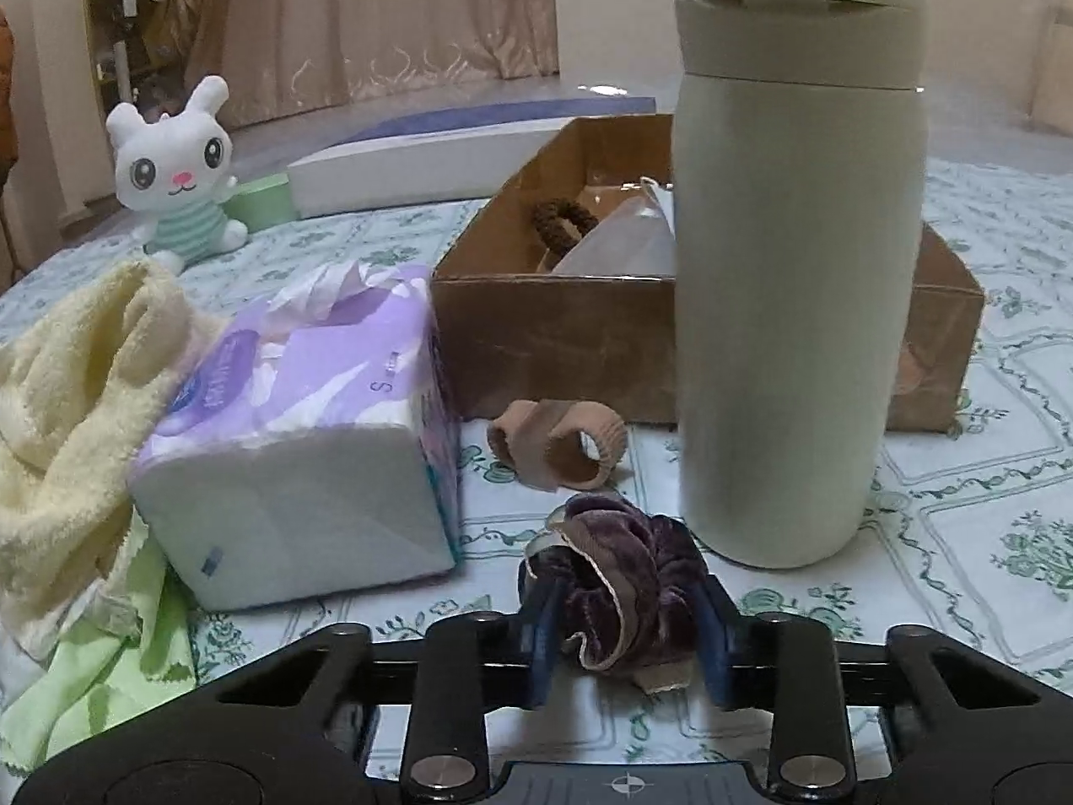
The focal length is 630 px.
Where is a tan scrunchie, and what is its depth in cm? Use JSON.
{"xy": [561, 451], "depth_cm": 22.2}
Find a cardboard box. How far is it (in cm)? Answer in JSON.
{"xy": [561, 337], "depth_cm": 23.2}
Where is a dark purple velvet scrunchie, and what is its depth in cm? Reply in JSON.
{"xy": [628, 581], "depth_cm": 12.7}
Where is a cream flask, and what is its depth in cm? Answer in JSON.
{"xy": [796, 261], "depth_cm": 13.9}
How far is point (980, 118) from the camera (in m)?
1.05
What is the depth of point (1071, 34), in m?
1.02
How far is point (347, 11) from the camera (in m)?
1.58
